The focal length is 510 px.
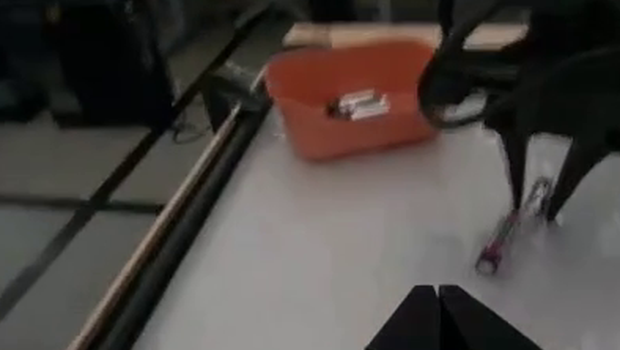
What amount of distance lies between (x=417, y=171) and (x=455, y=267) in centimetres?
11.3

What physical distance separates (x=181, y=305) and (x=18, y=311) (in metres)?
1.451

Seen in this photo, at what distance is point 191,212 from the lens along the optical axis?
39.0 centimetres

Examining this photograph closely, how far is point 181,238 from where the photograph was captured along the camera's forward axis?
0.372 m

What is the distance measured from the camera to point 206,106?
538 mm

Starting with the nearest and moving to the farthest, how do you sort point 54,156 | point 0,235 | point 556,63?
point 556,63 < point 0,235 < point 54,156

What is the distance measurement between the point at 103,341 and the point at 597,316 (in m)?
0.288

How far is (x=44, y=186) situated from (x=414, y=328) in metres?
2.226

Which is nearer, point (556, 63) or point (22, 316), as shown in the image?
point (556, 63)

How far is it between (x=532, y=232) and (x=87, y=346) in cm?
28.8

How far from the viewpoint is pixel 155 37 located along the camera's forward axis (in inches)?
94.86

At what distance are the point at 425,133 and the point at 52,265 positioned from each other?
1565 millimetres

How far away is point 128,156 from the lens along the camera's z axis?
85.57 inches

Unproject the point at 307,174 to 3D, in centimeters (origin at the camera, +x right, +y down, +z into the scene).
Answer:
(0.0, 0.0, 43.3)

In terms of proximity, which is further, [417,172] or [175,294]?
[417,172]

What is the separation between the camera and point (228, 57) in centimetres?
292.6

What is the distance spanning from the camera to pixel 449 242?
343 mm

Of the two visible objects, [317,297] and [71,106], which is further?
[71,106]

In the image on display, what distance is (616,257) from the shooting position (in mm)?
307

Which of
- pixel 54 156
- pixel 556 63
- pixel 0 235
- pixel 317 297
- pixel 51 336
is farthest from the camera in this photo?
pixel 54 156

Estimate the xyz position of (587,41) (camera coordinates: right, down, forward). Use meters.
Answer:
(0.138, -0.067, 0.242)

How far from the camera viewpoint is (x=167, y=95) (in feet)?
7.986

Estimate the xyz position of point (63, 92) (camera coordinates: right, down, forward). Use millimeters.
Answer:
(-1045, -347, 2404)
